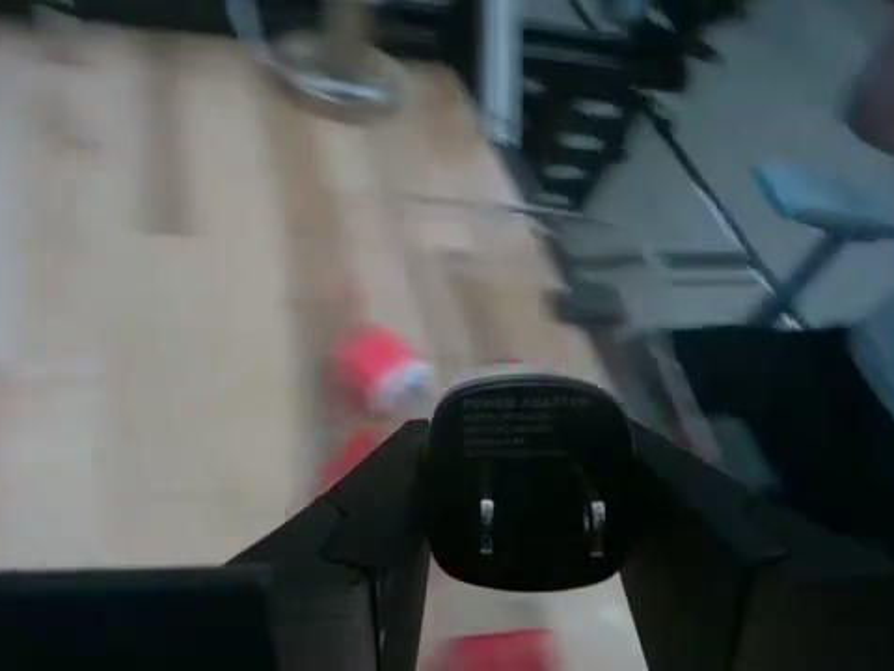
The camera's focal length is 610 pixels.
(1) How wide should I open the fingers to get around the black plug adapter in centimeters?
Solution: 2.8 cm
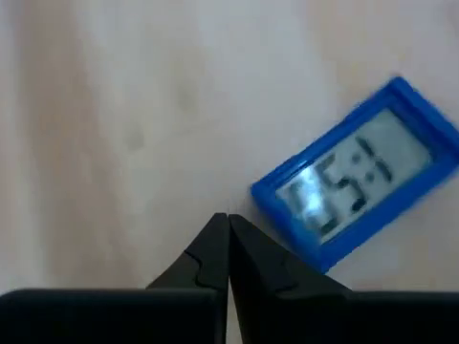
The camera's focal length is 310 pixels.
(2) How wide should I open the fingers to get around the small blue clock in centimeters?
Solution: 3.5 cm
